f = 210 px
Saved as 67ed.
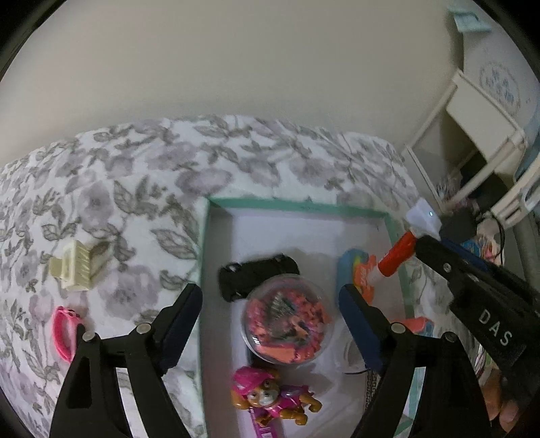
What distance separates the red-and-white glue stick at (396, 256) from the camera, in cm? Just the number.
14
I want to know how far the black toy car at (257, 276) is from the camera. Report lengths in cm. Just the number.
18
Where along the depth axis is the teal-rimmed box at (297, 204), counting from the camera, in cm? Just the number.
23
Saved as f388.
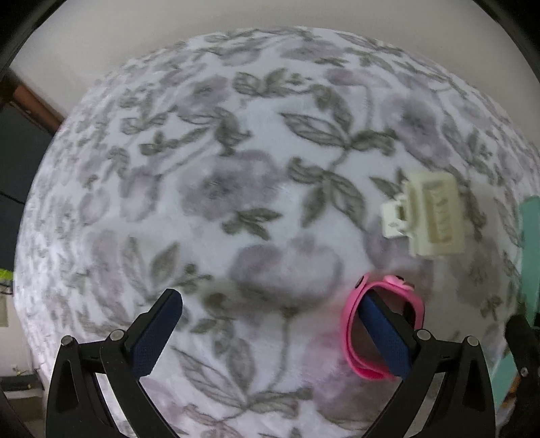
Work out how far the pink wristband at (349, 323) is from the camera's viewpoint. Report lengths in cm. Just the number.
10
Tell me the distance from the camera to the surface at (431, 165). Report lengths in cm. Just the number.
12
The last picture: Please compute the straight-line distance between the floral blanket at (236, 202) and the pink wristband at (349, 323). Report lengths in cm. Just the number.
10
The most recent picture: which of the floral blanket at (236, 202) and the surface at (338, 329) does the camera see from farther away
floral blanket at (236, 202)
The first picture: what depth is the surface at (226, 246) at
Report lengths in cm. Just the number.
21
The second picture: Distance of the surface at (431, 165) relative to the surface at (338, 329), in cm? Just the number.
14
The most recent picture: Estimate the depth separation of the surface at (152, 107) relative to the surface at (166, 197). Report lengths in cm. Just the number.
4
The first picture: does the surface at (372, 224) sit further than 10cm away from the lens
Yep.
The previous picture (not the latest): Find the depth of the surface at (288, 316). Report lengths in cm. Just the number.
14
